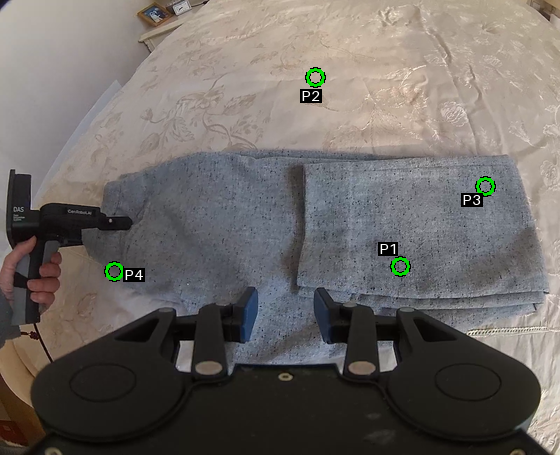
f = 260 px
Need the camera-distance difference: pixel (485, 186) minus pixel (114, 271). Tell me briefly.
Close to -2.8 inches.
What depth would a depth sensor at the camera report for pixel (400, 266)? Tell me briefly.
It's 9.0 inches away.
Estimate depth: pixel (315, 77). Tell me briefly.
The camera is 15.4 inches from pixel (315, 77).
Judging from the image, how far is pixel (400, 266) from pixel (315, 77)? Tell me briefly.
Roughly 13.5 inches.
